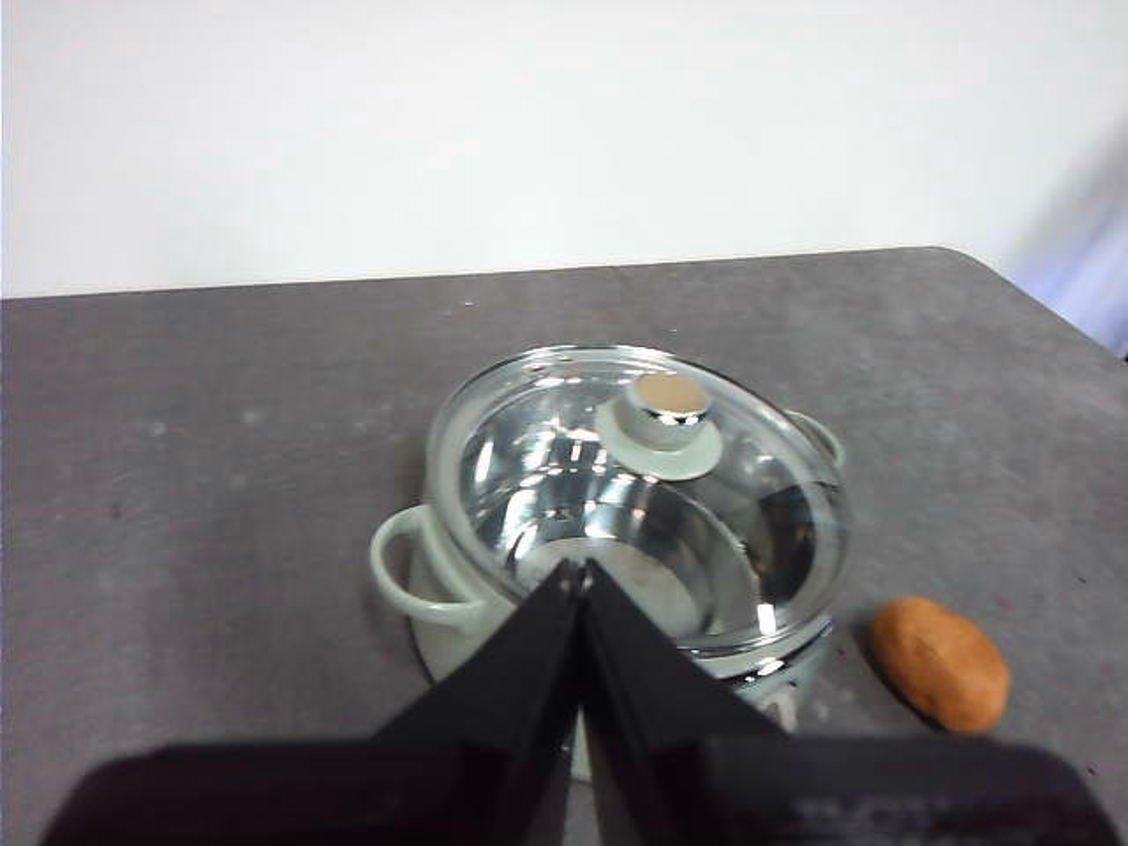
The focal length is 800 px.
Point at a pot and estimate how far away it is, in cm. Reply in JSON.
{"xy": [617, 529], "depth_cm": 56.6}
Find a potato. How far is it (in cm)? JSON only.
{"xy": [942, 660], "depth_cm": 49.8}
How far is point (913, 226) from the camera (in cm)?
113.5
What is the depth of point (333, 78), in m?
0.682
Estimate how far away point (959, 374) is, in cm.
87.7
